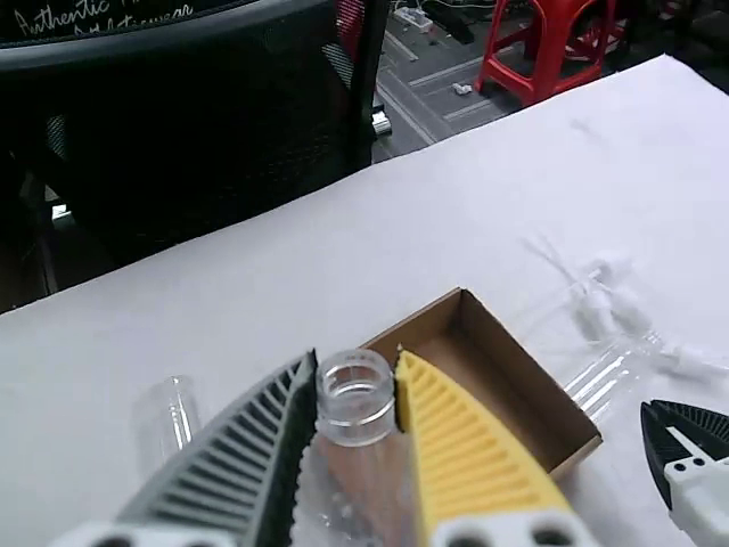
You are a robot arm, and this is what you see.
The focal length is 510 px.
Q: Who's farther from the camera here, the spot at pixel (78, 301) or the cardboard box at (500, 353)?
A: the spot at pixel (78, 301)
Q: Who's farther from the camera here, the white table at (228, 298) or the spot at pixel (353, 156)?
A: the spot at pixel (353, 156)
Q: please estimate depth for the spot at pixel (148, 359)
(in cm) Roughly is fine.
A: 46 centimeters
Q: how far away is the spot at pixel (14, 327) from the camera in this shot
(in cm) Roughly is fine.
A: 48 centimeters
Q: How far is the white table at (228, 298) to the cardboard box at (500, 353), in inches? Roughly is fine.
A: 10 inches
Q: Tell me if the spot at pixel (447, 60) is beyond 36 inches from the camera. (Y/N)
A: Y
